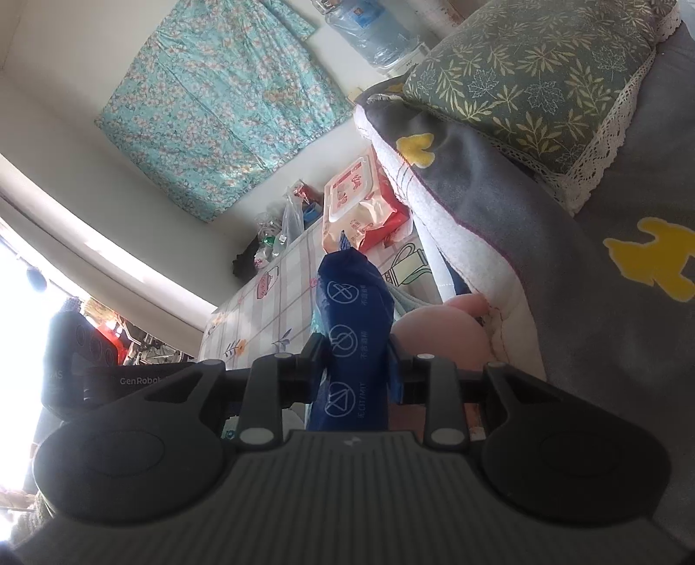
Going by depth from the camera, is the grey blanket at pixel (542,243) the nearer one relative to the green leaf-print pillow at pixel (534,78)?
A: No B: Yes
B
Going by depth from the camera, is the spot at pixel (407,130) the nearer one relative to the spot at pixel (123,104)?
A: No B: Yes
B
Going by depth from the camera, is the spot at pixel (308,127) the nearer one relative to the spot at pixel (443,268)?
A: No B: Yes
A
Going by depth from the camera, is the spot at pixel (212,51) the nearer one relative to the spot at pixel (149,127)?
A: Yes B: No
A
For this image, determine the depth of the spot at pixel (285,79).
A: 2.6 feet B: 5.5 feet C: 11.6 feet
B
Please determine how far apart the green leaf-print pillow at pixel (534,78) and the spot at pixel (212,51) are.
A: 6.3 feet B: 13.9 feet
A
